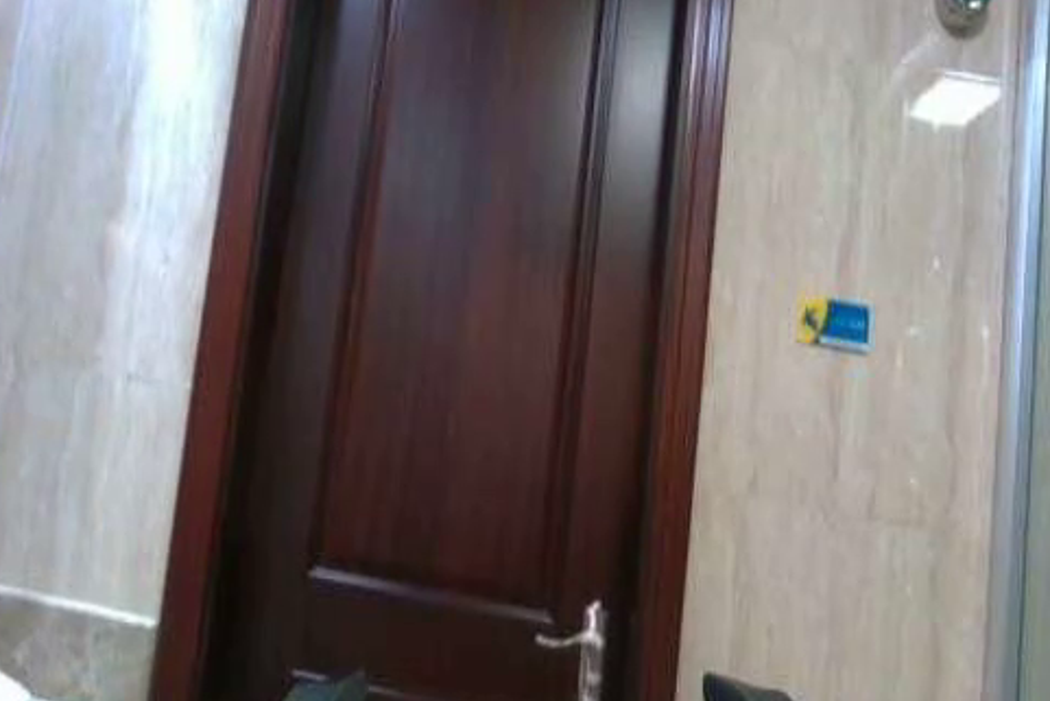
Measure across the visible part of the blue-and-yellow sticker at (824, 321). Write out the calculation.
Real size ≈ 11.7 cm
Opposite edges: (800, 318), (869, 329)
Size in the image = √((869 − 800)² + (329 − 318)²) = 70 px
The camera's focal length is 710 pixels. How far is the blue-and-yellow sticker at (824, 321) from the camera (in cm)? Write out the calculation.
Depth = focal length × real size / size in the image = 710 × 11.7 / 70 = 118.7 cm
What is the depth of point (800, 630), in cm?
114.6
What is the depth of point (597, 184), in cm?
130.1
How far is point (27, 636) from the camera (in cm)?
111.1
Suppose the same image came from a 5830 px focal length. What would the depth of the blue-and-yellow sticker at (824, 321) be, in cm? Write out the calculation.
Depth = focal length × real size / size in the image = 5830 × 11.7 / 70 = 974.4 cm
